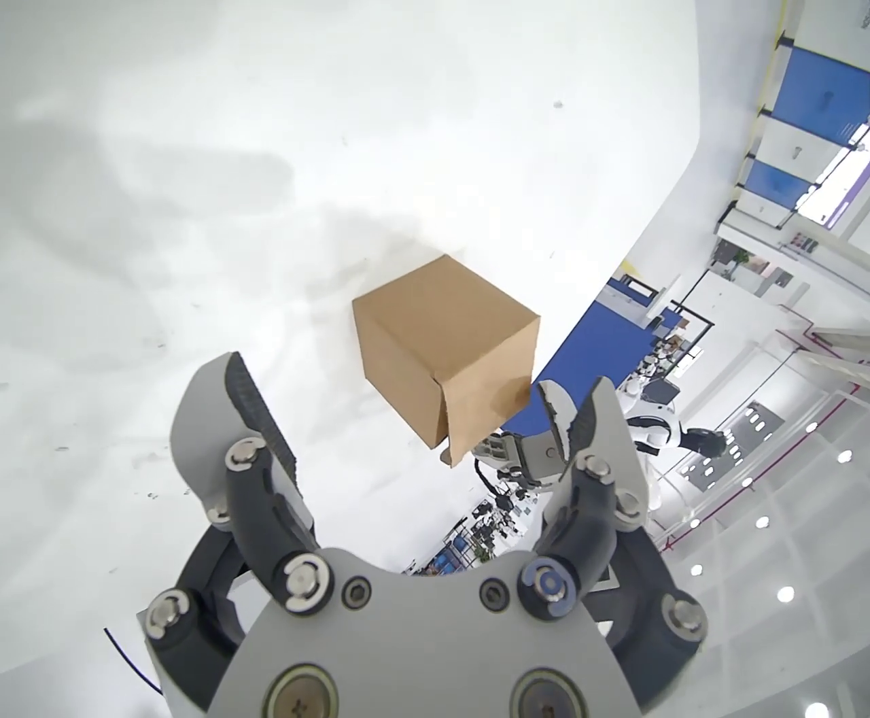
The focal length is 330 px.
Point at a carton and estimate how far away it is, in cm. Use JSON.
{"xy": [442, 340], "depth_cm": 17.9}
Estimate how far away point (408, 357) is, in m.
0.18
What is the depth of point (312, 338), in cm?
19.3
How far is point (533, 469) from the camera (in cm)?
26.7
